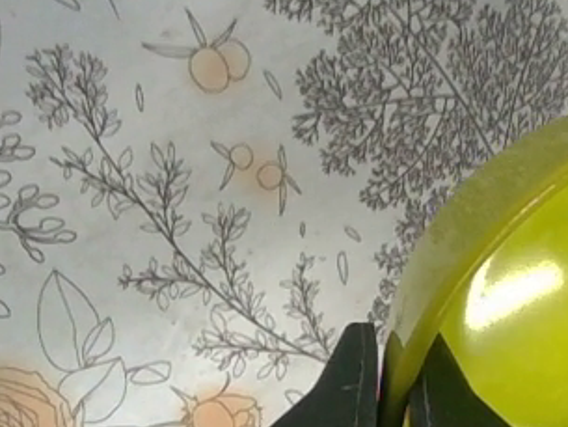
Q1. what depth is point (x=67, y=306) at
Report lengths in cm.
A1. Approximately 20.2 cm.

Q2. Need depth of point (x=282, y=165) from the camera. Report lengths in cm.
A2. Approximately 20.9 cm.

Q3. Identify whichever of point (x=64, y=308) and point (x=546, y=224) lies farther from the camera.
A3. Point (x=64, y=308).

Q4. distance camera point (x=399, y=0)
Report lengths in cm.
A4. Approximately 20.9 cm.

